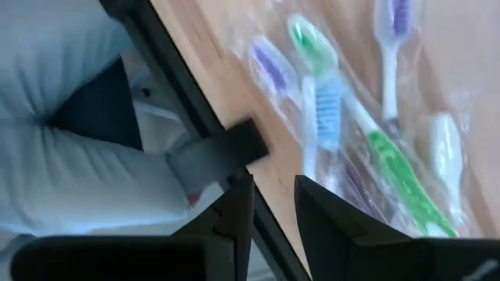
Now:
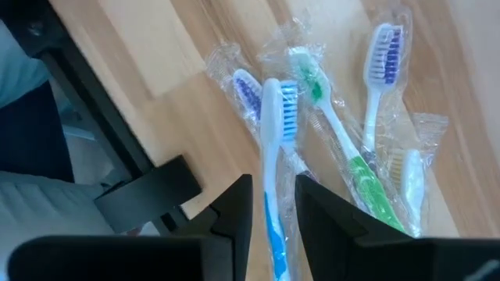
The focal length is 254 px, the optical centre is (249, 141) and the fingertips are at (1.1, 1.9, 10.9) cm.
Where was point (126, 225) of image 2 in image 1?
[193, 187]
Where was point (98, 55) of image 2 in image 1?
[172, 13]
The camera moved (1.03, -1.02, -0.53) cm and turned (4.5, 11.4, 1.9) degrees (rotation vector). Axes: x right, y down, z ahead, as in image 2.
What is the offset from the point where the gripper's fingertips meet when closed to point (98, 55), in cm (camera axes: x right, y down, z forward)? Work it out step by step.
In image 1: (172, 13)
Lens distortion: small
Corrected for the turn = (172, 13) rotated by (-4.5, -11.4, -1.9) degrees = (112, 31)
Parallax in y = 31 − 55 = -24 px
Pixels from centre = 31 − 141 = -110 px
Depth = (focal length × move down − pixels from centre × move ahead) / parallax = (254 × (-1.02) − (-110) × (-0.53)) / (-24) = (-259.08 − 58.3) / (-24) = -317.38 / (-24) = 13.2 cm
Right of the camera = (x − centre x) × depth / focal length = (98 − 249) × 13.2 / 254 = -7.8 cm
Down from the camera = (y − centre y) × depth / focal length = (55 − 141) × 13.2 / 254 = -4.5 cm
Offset = (right, down, depth) − fingertips = (-7.8, -4.5, 13.2) − (1.1, 1.9, 10.9) = (-8.9, -6.4, 2.3) cm
If I closed now, would that point be between the fingertips? no
